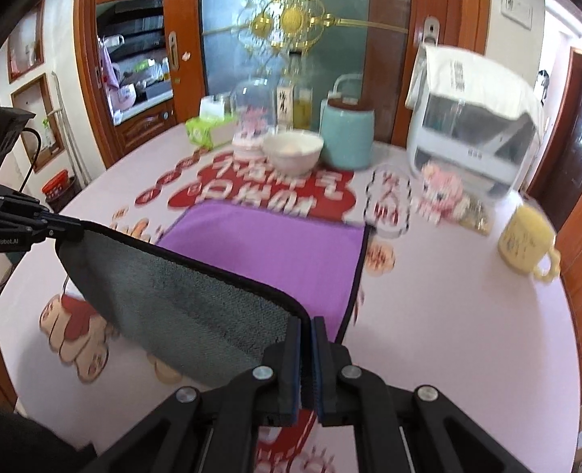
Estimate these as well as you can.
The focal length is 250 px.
What distance separates the surface at [400, 67] from the camera?
=> Approx. 46.5 centimeters
How far do you reckon the surface at [294, 286] is from the surface at [400, 67]?
=> Approx. 58.1 centimeters
From the camera, how far is the surface at [294, 286]?
=> Approx. 27.9 centimeters
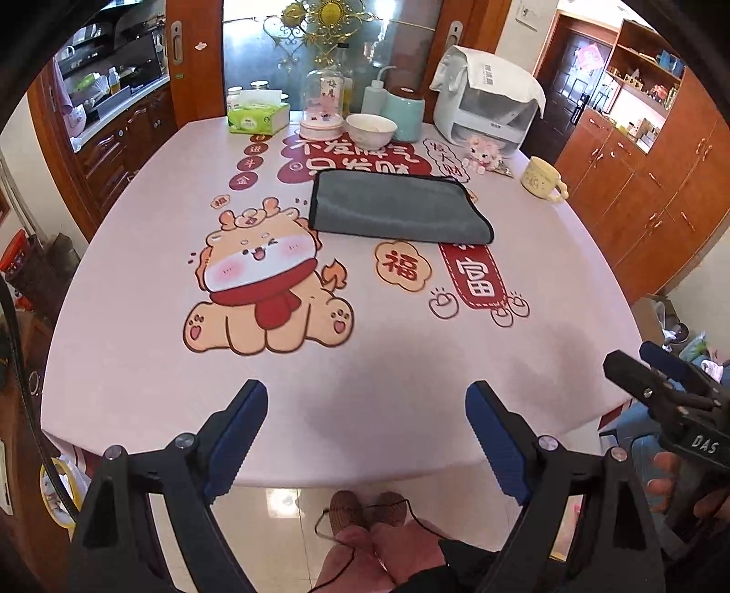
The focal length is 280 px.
What distance separates the surface at [340, 97] from the camera?
=> Approx. 50.3 centimeters
How far do you reckon the surface at [298, 497] is from the surface at [257, 120]?
=> Approx. 112.5 centimeters
From the camera, how far is the surface at [414, 230]?
=> Approx. 40.6 centimeters
